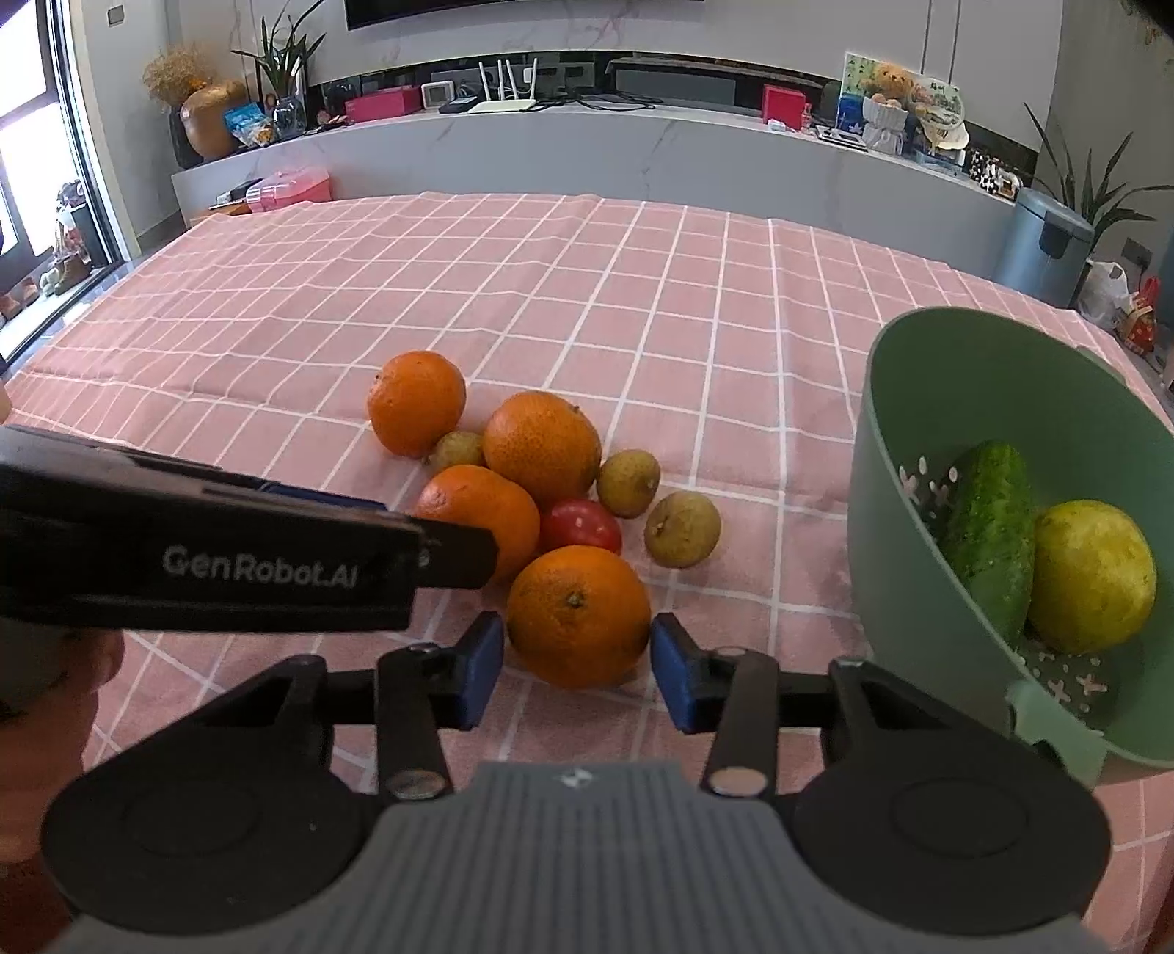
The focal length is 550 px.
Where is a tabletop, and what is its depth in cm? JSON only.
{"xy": [661, 294], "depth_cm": 33.3}
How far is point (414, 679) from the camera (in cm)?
8.6
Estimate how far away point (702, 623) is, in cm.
18.3
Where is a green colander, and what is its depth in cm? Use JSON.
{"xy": [925, 470], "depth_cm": 21.7}
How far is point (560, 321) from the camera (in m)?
0.313
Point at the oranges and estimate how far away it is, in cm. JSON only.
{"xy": [579, 617], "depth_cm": 14.8}
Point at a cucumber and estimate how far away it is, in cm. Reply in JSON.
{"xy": [991, 529], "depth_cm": 14.0}
